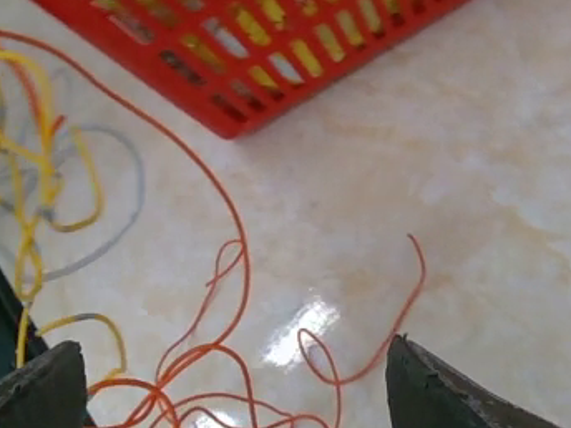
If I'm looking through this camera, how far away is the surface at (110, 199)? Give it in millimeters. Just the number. 482
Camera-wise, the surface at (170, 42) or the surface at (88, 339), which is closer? surface at (170, 42)
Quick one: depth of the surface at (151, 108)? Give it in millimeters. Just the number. 504
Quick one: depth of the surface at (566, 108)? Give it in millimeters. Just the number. 363
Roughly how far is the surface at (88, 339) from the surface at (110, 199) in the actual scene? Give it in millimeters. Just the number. 107
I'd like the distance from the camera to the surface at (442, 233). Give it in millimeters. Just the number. 361
